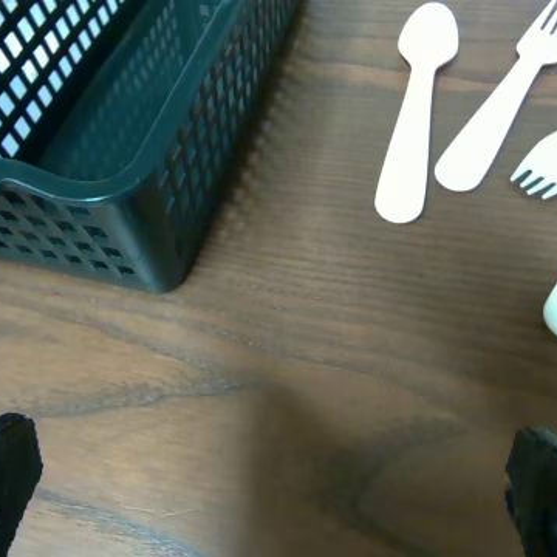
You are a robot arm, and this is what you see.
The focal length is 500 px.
Lining the jaws up with the black basket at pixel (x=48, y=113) requires a translation of 4.8 inches left and 1.5 inches up.
